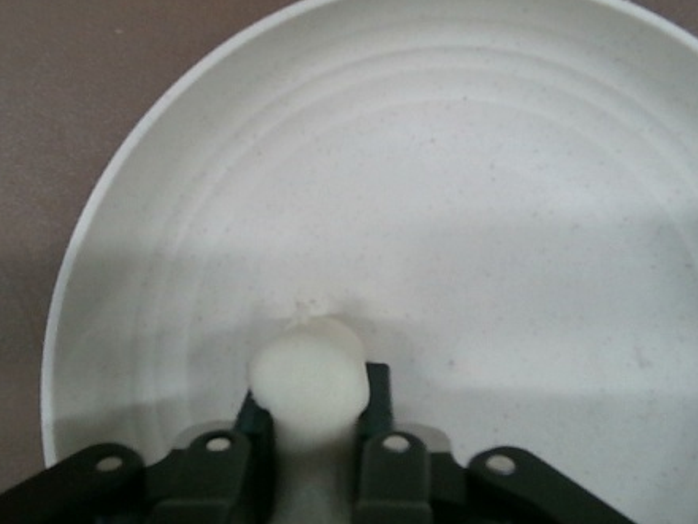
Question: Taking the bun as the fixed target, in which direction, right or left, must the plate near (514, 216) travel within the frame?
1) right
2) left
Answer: 2

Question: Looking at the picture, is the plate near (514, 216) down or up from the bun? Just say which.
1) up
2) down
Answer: 1

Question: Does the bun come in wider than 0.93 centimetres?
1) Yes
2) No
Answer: 1

